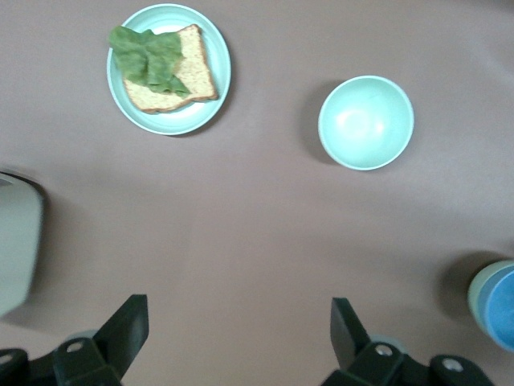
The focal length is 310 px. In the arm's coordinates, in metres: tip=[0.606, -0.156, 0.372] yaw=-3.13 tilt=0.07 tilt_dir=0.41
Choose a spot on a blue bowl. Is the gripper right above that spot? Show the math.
Blue bowl: pixel (366, 116)
Going straight down, the gripper lands at: (267, 207)
Gap right in the image ≈ 0.159 m
Gap up in the image ≈ 0.146 m
Image right, in the arm's axes = (cos(yaw), sin(yaw)) = (cos(-3.13), sin(-3.13)) = (-1.000, -0.012)
Image up, in the arm's axes = (-sin(yaw), cos(yaw)) = (0.012, -1.000)
Move = gap right · image right + gap up · image up = 0.159 · (-1.000, -0.012) + 0.146 · (0.012, -1.000) = (-0.157, -0.148) m
Goal = tip + move = (0.606, -0.156) + (-0.157, -0.148) = (0.449, -0.304) m
Distance to move = √((-0.157)² + (-0.148)²) = 0.216 m
Lined up (within 0.02 m)? 0.216 ≥ 0.02, so no
